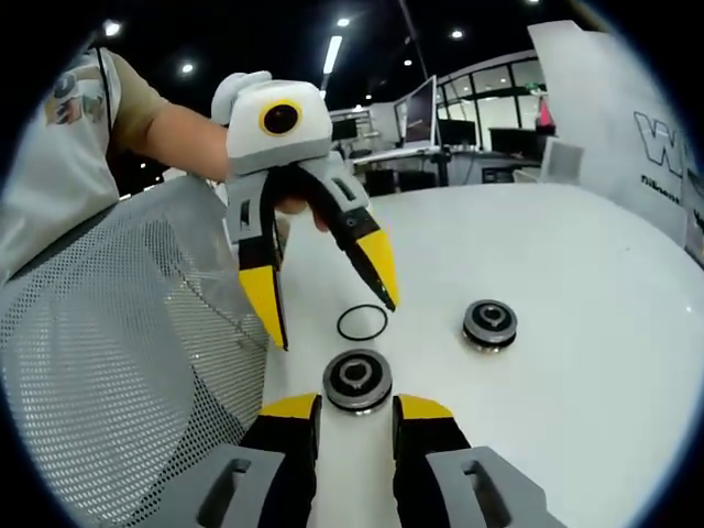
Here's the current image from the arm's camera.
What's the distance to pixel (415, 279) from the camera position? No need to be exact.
Pixel (415, 279) sits about 234 mm away.

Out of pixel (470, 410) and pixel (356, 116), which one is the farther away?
Farther: pixel (356, 116)

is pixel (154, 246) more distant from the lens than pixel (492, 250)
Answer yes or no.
No.

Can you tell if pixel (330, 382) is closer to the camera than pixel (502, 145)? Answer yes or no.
Yes.

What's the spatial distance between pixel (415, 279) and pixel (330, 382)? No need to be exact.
About 144 mm.

